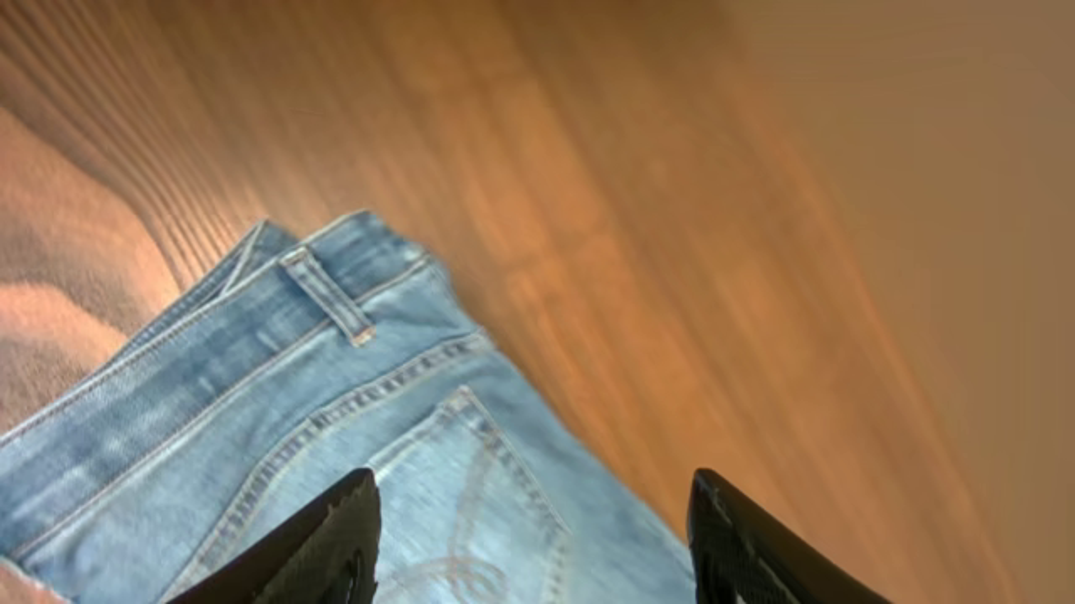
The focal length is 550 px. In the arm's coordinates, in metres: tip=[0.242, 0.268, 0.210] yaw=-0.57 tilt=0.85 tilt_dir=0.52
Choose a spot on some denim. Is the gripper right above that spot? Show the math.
Denim: pixel (314, 369)
Where the gripper would land: (337, 466)
Error right in the picture ≈ -0.017 m
Error up in the picture ≈ 0.051 m
Picture right, in the arm's axes = (cos(yaw), sin(yaw)) = (cos(-0.57), sin(-0.57)) = (0.842, -0.540)
Picture up, in the arm's axes = (-sin(yaw), cos(yaw)) = (0.540, 0.842)
Move = error right × picture right + error up × picture up = -0.017 × (0.842, -0.540) + 0.051 × (0.540, 0.842) = (0.013, 0.052) m
New position = tip + move = (0.242, 0.268) + (0.013, 0.052) = (0.255, 0.320) m
Distance to move = √(0.013² + 0.052²) = 0.054 m
Lined up (within 0.02 m)? 0.054 ≥ 0.02, so no
